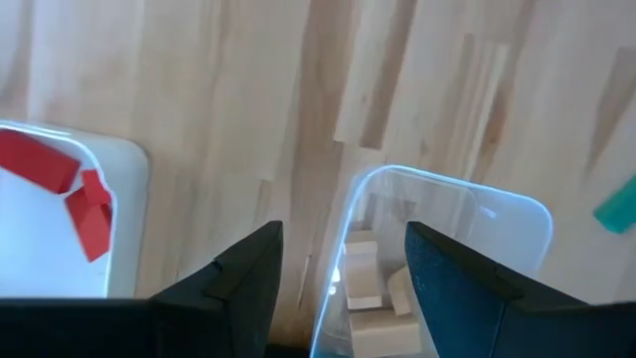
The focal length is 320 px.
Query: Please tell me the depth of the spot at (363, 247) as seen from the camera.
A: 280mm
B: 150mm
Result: A
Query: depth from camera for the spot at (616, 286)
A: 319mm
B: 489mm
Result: A
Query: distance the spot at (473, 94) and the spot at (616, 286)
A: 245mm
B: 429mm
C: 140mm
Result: A
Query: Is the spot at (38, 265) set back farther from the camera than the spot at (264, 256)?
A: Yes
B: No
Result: A
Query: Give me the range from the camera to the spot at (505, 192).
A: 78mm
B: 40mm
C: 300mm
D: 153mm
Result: C
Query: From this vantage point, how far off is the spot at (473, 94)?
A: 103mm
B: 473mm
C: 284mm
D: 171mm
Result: C
